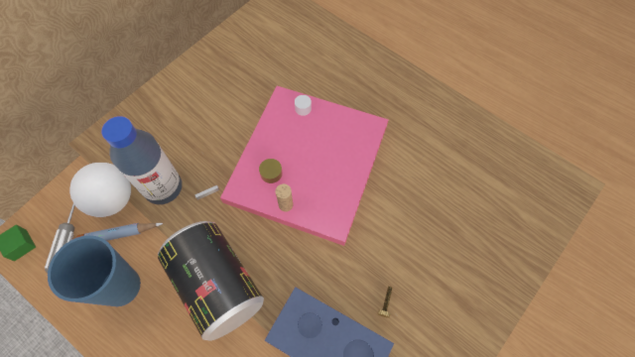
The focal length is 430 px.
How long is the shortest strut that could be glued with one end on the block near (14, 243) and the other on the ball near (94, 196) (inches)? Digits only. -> 2.8
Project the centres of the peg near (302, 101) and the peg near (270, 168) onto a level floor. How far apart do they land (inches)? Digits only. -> 4.2
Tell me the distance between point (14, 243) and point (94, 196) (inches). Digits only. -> 4.6
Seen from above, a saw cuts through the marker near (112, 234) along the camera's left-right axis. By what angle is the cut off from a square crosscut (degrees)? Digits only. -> 78
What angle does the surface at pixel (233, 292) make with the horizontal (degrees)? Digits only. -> 25
